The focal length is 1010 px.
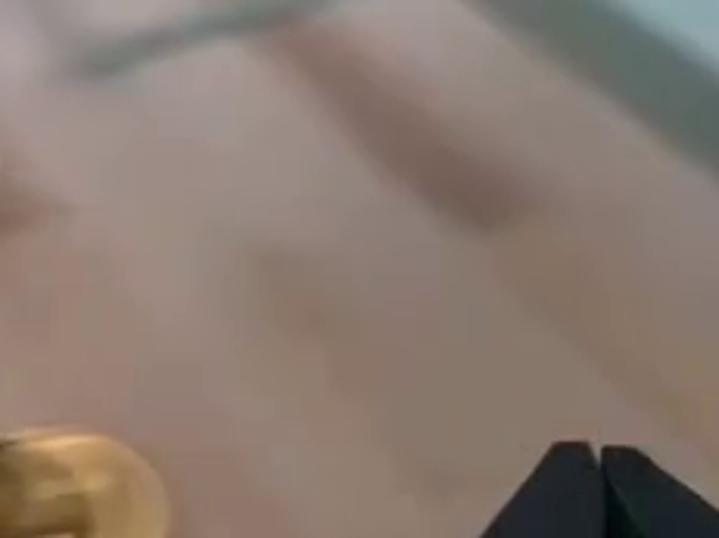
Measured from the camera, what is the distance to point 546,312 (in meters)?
0.286

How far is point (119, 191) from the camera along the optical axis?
33.7 cm

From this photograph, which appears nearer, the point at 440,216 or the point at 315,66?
the point at 440,216

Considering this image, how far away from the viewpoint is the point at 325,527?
24.1 cm

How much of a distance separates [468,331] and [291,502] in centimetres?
7.1

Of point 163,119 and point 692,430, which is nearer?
point 692,430

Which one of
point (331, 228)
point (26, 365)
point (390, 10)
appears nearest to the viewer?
point (26, 365)

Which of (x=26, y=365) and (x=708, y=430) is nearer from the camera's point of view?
(x=708, y=430)

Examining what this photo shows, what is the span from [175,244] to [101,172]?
0.151 feet

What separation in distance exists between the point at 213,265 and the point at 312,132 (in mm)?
71

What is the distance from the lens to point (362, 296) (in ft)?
0.971

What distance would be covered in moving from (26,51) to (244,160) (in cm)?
11.1

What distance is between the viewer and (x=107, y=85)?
1.250 ft

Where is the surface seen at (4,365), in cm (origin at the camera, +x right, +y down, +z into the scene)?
(-9.4, 2.7, 28.7)

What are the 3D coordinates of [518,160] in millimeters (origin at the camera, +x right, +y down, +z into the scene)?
(54, -37, 337)

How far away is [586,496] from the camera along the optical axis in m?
0.084

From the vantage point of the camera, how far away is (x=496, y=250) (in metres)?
0.307

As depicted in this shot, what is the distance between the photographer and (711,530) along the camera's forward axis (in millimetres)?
75

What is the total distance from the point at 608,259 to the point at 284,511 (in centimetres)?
12.5

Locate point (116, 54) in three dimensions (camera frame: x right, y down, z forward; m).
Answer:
(-0.089, -0.080, 0.396)

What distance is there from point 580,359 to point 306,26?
19.6 centimetres

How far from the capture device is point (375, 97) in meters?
0.367

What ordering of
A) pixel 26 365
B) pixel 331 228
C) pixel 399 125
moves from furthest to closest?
pixel 399 125 > pixel 331 228 > pixel 26 365
